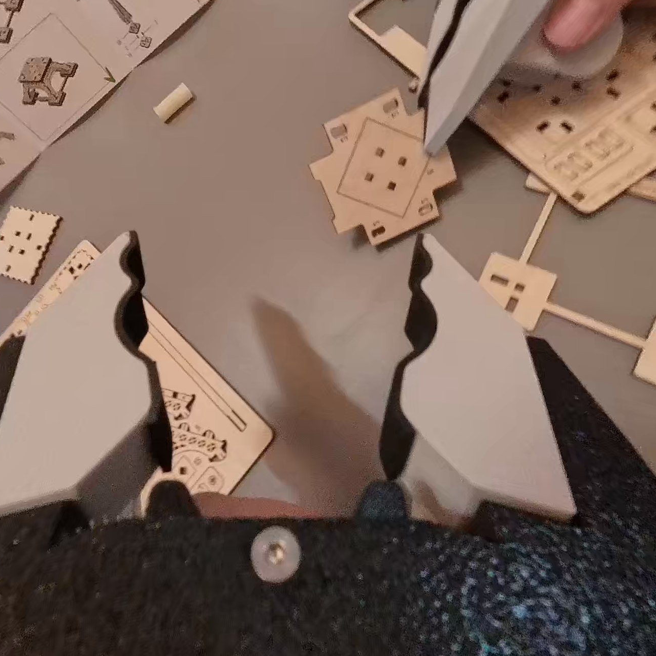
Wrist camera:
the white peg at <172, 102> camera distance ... 23cm
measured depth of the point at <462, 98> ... 15cm
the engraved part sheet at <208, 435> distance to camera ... 19cm
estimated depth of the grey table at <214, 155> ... 22cm
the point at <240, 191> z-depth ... 22cm
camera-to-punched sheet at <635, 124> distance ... 18cm
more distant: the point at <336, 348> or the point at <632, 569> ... the point at <336, 348>
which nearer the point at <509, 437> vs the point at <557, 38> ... the point at <509, 437>
